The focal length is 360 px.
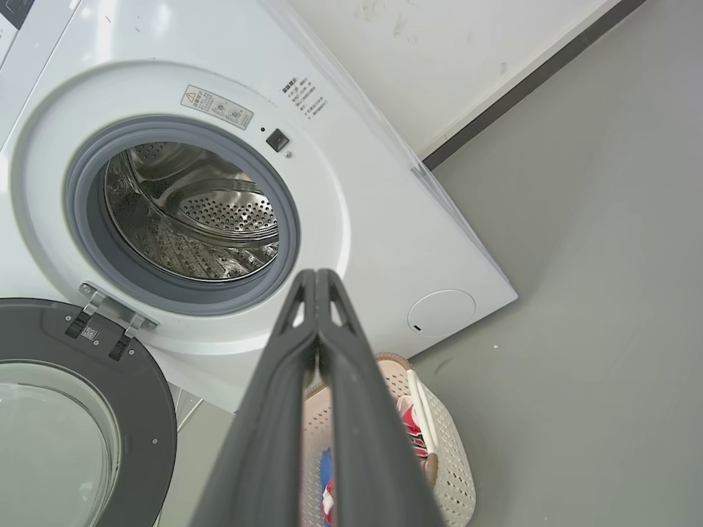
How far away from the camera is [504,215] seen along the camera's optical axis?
800mm

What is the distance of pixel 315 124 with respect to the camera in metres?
0.418

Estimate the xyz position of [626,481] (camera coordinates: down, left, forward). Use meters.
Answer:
(0.244, -0.307, 0.424)

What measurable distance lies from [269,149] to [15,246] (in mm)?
416

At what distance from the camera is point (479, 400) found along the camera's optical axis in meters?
0.597

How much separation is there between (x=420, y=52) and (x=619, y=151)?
1.641 feet

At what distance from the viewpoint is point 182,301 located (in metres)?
0.601

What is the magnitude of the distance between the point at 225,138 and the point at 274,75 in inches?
4.09

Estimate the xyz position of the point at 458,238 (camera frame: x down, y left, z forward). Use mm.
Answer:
(-37, -151, 538)

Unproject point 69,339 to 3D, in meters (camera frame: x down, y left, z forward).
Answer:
(0.117, 0.432, 0.505)

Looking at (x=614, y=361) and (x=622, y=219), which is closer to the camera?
(x=614, y=361)

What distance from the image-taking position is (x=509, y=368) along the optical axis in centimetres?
59.5

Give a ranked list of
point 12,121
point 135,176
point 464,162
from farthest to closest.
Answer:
point 464,162 > point 135,176 > point 12,121

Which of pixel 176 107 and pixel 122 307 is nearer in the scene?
pixel 176 107

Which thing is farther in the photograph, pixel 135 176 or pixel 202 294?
pixel 135 176

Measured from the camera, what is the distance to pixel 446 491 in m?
0.427

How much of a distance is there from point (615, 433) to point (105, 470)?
2.291 feet

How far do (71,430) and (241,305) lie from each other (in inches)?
12.03

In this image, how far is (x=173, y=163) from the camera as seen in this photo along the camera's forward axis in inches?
32.20

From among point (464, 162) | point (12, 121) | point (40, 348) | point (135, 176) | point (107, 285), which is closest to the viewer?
point (12, 121)

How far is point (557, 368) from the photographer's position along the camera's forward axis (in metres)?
0.549

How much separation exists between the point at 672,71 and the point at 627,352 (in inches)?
23.15

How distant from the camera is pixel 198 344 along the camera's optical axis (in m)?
0.645
